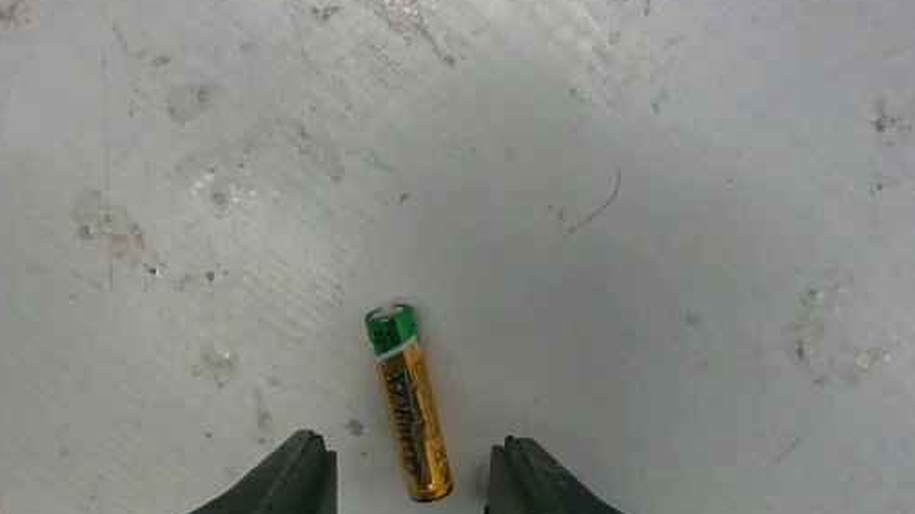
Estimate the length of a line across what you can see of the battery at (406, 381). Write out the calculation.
Real size ≈ 4.4 cm
Endpoints: (387, 305), (436, 501)
Size in the image = sqrt((436 - 387)^2 + (501 - 305)^2) = 202 px
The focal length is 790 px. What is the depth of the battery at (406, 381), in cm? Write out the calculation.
Distance = focal length * real size / size in the image = 790 * 4.4 / 202 = 17.2 cm
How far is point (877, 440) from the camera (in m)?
0.169
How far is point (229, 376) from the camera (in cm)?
17.5
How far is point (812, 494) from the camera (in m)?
0.174
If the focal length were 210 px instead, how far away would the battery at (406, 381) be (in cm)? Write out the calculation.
Distance = focal length * real size / size in the image = 210 * 4.4 / 202 = 4.6 cm
